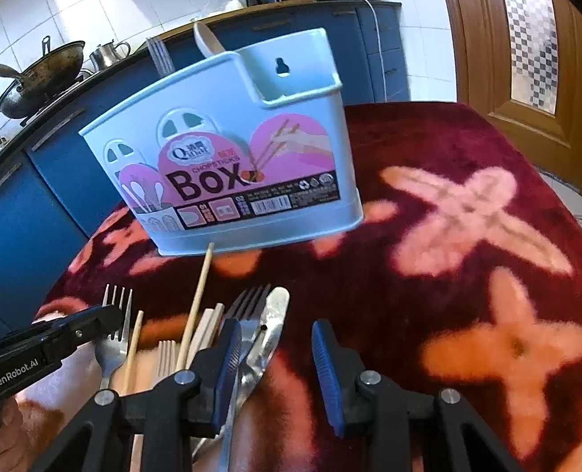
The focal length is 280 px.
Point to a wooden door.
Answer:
(542,59)

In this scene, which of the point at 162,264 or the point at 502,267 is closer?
the point at 502,267

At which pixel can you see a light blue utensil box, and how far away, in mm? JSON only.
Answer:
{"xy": [229, 149], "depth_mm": 160}

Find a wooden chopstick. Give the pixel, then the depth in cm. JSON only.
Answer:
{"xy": [198, 300], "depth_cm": 17.0}

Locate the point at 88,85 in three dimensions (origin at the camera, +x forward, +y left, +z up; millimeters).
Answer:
(414, 437, 350)

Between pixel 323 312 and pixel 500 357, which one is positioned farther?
pixel 323 312

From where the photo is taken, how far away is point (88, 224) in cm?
54.3

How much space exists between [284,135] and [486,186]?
0.598ft

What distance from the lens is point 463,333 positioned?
114 millimetres

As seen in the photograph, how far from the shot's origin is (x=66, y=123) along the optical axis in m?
0.416

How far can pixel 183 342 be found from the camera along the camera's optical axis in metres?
0.144

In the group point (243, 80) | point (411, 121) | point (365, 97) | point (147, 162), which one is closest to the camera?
point (243, 80)

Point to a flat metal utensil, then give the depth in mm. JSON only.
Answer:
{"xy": [274, 318], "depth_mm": 149}

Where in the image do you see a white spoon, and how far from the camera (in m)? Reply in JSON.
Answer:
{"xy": [207, 39], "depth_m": 0.148}

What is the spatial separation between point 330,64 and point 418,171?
0.131 metres

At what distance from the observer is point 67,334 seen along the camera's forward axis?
115 mm

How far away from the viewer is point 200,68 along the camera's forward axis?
4.93 inches

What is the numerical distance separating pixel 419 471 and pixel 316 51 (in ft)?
0.804

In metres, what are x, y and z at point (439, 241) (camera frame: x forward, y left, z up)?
(0.167, -0.101, -0.002)

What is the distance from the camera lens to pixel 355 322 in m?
0.139

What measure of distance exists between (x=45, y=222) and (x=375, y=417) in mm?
726

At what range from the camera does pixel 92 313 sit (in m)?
0.146
